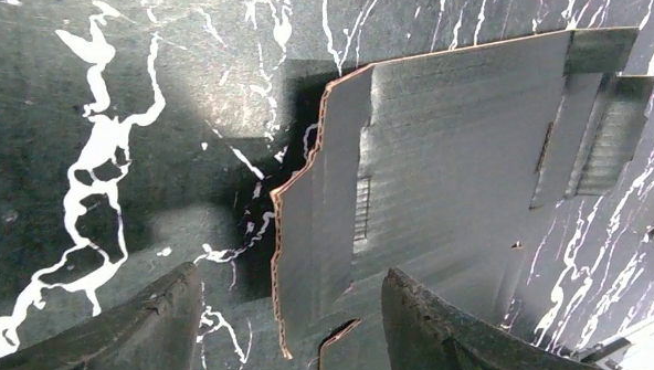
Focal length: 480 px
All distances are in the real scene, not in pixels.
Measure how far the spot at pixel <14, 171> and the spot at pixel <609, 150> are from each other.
My estimate is 291 mm.
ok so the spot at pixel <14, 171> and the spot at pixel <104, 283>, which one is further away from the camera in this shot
The spot at pixel <104, 283>, it's more distant.
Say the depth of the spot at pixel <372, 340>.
I'd say 257 mm.
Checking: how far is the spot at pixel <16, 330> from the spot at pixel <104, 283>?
It's about 29 mm.
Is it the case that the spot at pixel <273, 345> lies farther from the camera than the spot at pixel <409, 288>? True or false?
true
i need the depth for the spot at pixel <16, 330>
The camera is 140 mm from the spot at pixel <16, 330>.
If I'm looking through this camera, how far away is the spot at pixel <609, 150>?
About 281 mm.
